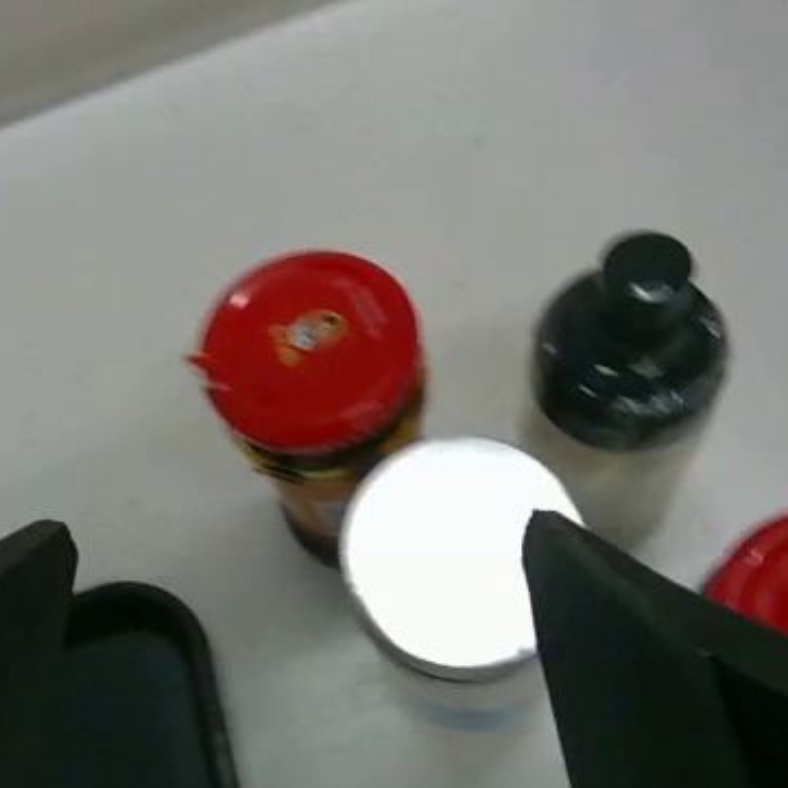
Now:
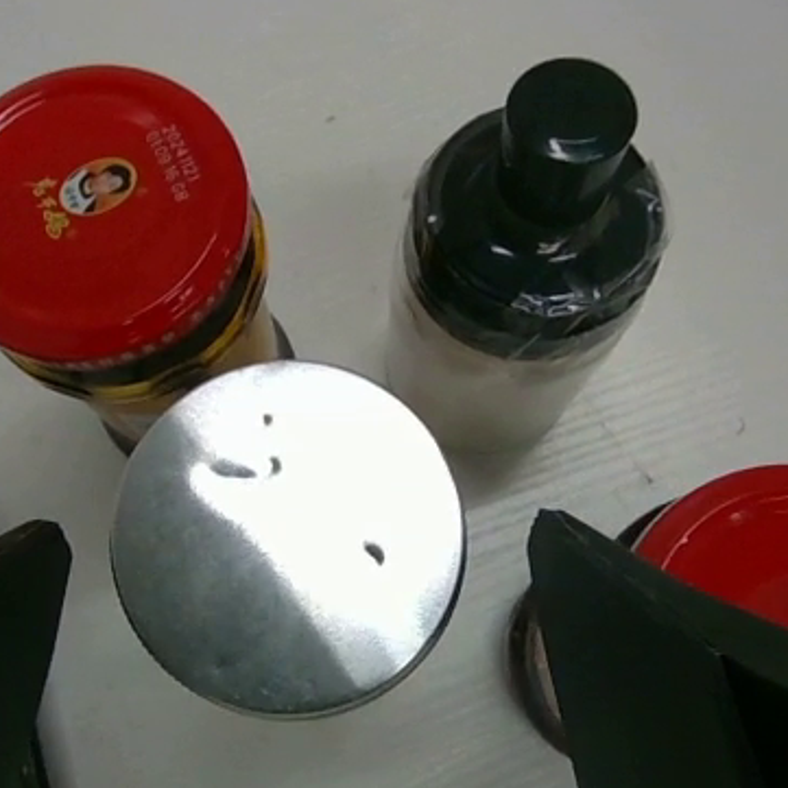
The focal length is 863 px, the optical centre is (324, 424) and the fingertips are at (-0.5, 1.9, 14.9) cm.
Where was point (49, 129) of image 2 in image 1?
[282, 292]
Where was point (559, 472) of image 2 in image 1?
[668, 562]
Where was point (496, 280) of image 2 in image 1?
[600, 388]
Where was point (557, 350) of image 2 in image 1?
[650, 440]
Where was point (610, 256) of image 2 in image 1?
[685, 368]
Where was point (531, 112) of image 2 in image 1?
[617, 268]
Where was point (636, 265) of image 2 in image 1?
[704, 373]
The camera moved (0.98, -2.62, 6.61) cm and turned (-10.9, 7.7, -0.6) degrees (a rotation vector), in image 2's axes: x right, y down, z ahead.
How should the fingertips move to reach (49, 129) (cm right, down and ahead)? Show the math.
Match in image 1: (282, 292)
Lens distortion: small
Corrected for the turn = (282, 292) rotated by (10.9, -7.7, 0.6) degrees = (161, 112)
Parallax in x = 161 - 49 = 112 px
Pixels from centre = 161 - 324 = -163 px
Depth = (focal length * move right - pixels from centre * move ahead) / parallax = (863 * 0.98 - (-163) * 6.61) / 112 = (845.74 - (-1077.43)) / 112 = 1923.17 / 112 = 17.2 cm
Right of the camera = (x - centre x) * depth / focal length = (49 - 324) * 17.2 / 863 = -5.5 cm
Down from the camera = (y - centre y) * depth / focal length = (129 - 424) * 17.2 / 863 = -5.9 cm
From the fingertips = (right, down, depth) - fingertips = (-5.5, -5.9, 17.2) - (-0.5, 1.9, 14.9) = (-5.0, -7.8, 2.3) cm
Between the fingers? no
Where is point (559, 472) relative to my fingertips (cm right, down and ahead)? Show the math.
Match in image 1: (668, 562)
Lens distortion: small
Corrected for the turn = (668, 562) rotated by (10.9, -7.7, 0.6) degrees = (536, 397)
Parallax in y = 397 - 472 = -75 px
Pixels from centre = 397 - 424 = -27 px
Depth = (focal length * move down - pixels from centre * move ahead) / parallax = (863 * (-2.62) - (-27) * 6.61) / (-75) = (-2261.06 - (-178.47)) / (-75) = -2082.59 / (-75) = 27.8 cm
Right of the camera = (x - centre x) * depth / focal length = (559 - 324) * 27.8 / 863 = 7.6 cm
Down from the camera = (y - centre y) * depth / focal length = (472 - 424) * 27.8 / 863 = 1.5 cm
From the fingertips = (right, down, depth) - fingertips = (7.6, 1.5, 27.8) - (-0.5, 1.9, 14.9) = (8.1, -0.4, 12.9) cm
Between the fingers? no
